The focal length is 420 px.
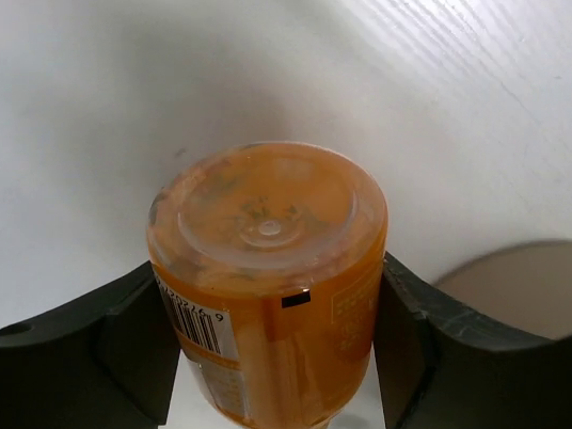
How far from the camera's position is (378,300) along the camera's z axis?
0.391 ft

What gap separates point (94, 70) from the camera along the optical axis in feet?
0.549

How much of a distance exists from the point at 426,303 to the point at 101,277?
0.599 feet

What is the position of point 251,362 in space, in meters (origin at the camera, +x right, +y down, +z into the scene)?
(-0.008, 0.035, 0.099)

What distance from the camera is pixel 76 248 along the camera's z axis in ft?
0.692

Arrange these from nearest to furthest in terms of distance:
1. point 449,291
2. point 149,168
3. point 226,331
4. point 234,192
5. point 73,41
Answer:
point 226,331 → point 234,192 → point 73,41 → point 149,168 → point 449,291

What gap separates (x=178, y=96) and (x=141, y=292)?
10.1cm

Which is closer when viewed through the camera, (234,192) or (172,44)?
(234,192)

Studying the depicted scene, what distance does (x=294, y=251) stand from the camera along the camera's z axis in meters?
0.097

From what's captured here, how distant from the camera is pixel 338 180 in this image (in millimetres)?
116

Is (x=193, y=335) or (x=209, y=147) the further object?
(x=209, y=147)

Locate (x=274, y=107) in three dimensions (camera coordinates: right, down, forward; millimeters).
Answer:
(-5, -46, 178)

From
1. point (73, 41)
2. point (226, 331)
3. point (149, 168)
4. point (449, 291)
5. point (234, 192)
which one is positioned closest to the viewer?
point (226, 331)

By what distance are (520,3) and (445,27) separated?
3.0 cm

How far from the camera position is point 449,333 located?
0.071 m

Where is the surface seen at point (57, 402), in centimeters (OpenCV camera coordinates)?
(-3.6, 3.0, 6.6)

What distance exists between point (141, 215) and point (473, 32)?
0.167 metres

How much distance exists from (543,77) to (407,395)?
0.506 ft

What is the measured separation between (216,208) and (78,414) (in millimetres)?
54

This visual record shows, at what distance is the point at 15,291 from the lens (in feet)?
0.734

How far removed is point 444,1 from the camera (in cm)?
15.9

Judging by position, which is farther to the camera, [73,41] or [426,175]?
[426,175]

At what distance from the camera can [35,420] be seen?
64 mm
